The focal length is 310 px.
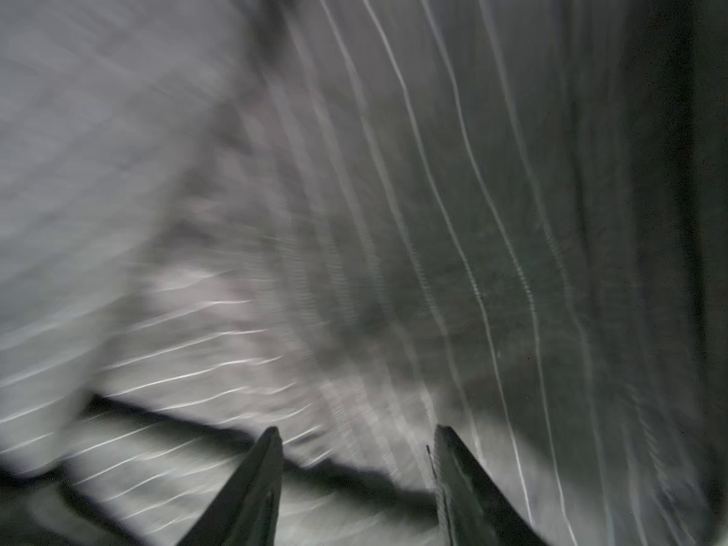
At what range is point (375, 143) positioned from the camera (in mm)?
90

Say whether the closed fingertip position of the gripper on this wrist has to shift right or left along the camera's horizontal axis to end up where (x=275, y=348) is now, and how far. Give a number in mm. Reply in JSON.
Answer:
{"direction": "left", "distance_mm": 30}

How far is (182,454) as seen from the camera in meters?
0.13

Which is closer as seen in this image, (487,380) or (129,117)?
(129,117)

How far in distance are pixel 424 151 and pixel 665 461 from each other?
12.6 centimetres

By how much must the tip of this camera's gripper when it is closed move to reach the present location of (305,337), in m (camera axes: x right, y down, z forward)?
(-0.017, -0.027, 0.019)

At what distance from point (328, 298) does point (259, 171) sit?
45mm

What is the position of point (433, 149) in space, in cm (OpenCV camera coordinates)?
(2.0, -3.3, 8.9)

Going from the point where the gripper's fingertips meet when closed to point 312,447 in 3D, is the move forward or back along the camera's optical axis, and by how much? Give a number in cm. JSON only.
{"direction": "forward", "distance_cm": 3.3}

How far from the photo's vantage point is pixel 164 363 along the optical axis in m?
0.12

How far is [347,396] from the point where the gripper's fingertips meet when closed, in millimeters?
24

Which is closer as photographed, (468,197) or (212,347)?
(468,197)

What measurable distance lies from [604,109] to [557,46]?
0.02 meters

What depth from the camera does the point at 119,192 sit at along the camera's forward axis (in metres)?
0.09

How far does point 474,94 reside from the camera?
84 mm

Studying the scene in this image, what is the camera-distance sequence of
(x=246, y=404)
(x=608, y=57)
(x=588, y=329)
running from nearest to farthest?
(x=608, y=57) < (x=588, y=329) < (x=246, y=404)

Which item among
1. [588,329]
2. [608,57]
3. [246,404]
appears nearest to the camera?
[608,57]

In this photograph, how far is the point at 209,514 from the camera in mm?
65

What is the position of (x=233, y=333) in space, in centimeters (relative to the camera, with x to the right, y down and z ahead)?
(-4.9, 2.1, 11.3)

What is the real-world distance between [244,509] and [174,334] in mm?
66

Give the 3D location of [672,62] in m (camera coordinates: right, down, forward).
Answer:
(0.075, -0.049, 0.077)

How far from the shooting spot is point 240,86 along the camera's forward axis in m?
0.09

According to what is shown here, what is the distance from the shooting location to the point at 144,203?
0.09 m

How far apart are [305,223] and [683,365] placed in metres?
0.12

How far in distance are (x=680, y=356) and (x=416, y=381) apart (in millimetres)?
80

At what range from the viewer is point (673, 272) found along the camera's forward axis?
0.296ft
